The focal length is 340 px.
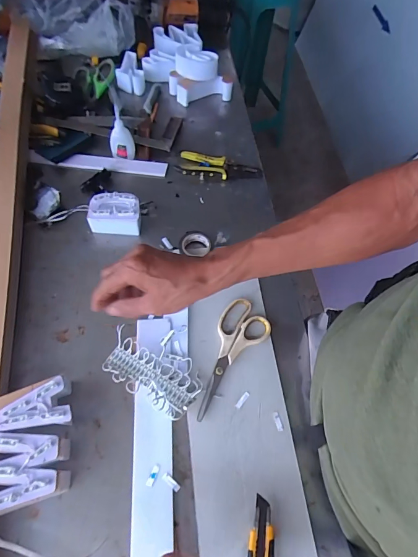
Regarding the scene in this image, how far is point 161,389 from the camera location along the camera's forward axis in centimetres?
46.6

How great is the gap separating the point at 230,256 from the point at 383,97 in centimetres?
163.4

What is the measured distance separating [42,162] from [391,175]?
1.992 feet

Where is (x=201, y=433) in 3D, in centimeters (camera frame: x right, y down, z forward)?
(-1.0, 20.6, 45.5)

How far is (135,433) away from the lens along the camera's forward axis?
44.8 centimetres

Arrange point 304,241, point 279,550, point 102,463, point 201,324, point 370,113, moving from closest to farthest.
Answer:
point 304,241 → point 279,550 → point 102,463 → point 201,324 → point 370,113

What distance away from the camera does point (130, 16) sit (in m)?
0.77

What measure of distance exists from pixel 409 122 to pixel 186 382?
4.977 ft

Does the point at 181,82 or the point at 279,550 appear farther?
the point at 181,82

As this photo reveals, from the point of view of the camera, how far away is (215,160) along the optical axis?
0.69m

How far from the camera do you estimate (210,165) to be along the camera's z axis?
0.69 meters

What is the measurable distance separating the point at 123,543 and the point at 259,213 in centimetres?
55.2

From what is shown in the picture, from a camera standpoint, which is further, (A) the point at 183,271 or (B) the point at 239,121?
(B) the point at 239,121

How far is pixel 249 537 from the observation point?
0.40 metres

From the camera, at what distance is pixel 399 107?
147.7cm

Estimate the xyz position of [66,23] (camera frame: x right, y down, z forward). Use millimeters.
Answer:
(-328, -587, 790)

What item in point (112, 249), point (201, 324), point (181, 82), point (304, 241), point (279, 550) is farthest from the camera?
point (181, 82)

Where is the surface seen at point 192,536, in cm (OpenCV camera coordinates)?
(-2.0, 30.8, 40.9)

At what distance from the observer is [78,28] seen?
79.2 cm

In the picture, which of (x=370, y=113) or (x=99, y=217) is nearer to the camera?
(x=99, y=217)

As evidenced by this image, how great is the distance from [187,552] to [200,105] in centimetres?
81.4

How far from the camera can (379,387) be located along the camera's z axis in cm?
27.3

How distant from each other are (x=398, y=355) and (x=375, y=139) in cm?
162.9
